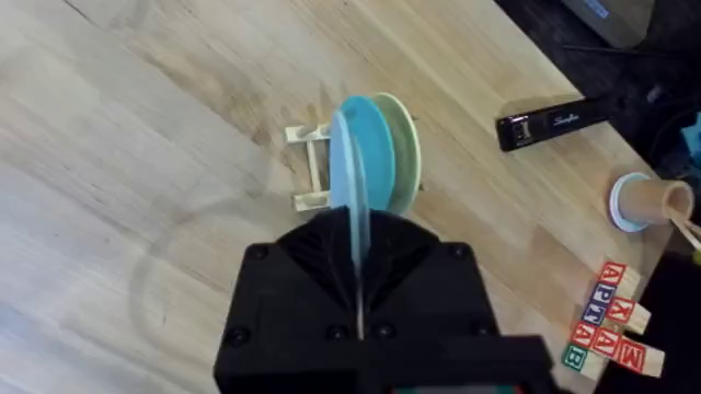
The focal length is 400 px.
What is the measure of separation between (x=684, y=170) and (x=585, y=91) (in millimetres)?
477

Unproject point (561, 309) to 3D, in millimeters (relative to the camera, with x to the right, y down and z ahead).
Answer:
(269, 155, 524)

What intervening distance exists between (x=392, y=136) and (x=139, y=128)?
8.93 inches

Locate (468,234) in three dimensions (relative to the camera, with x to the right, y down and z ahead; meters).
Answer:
(0.134, 0.052, 0.476)

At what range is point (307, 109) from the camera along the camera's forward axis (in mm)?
411

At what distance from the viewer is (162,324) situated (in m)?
0.37

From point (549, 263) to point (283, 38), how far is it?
1.385 ft

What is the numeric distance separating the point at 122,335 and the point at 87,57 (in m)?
0.25

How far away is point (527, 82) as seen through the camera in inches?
19.88

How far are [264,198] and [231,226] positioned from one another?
4.1 centimetres

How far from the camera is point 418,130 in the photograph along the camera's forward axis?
45.4 cm

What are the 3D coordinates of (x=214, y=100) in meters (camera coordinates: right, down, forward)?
(-0.135, -0.087, 0.381)

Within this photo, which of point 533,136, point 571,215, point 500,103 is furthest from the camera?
point 571,215

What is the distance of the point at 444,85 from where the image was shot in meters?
0.47

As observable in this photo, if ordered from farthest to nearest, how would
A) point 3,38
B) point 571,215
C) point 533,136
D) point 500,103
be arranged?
point 571,215
point 500,103
point 533,136
point 3,38

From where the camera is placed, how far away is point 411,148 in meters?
0.32

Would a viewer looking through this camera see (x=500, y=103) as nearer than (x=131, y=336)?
No

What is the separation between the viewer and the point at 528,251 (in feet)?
1.66

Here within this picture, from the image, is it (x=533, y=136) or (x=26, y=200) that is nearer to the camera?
(x=26, y=200)

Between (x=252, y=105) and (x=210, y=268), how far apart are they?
6.39 inches

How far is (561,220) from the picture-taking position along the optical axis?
524mm

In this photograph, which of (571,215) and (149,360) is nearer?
(149,360)

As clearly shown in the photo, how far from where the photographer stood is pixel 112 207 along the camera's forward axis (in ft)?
1.16
